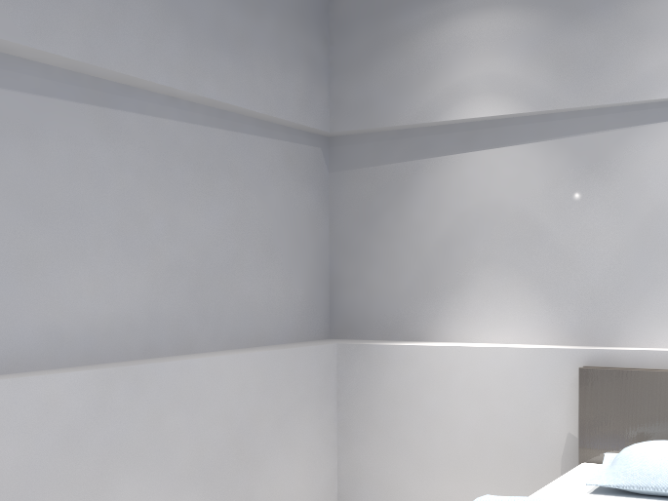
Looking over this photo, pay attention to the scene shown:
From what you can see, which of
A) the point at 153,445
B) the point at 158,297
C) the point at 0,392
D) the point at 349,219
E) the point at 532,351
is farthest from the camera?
the point at 349,219

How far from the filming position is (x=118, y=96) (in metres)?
3.48

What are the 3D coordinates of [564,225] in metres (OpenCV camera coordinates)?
(1.08, -0.12, 4.00)

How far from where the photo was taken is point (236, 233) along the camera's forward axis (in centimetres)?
406

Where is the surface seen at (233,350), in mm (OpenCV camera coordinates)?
(-454, 454, 3971)

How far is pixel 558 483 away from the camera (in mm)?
3256

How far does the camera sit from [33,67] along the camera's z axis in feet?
10.4

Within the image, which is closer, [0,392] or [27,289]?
[0,392]

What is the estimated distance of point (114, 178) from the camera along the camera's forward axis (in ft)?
11.3

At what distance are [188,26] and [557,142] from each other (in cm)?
175

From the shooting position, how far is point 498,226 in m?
4.18

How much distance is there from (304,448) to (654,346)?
5.52ft

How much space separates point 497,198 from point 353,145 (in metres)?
0.89

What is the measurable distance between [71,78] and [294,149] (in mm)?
1404

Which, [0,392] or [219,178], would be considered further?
[219,178]

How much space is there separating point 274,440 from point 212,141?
1375mm

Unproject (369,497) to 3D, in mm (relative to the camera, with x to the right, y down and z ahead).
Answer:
(173, 1212, 4232)

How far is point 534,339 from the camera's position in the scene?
4058mm

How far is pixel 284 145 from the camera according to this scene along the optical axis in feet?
14.4

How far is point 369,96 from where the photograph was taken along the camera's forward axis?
4.48 metres

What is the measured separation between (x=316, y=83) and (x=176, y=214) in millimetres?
1195

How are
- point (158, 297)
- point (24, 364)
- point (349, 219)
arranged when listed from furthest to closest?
point (349, 219)
point (158, 297)
point (24, 364)

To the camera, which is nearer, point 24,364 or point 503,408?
point 24,364
